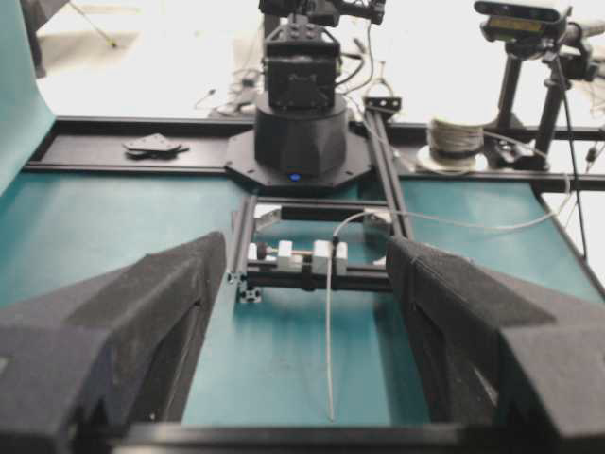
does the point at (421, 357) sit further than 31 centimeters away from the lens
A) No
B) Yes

A

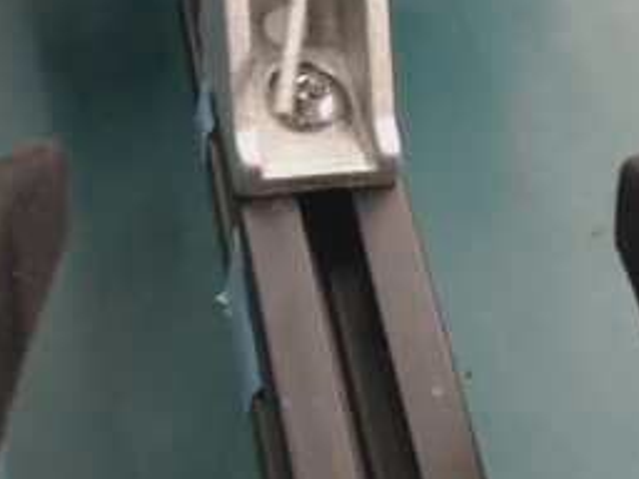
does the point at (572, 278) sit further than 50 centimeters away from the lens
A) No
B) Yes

A

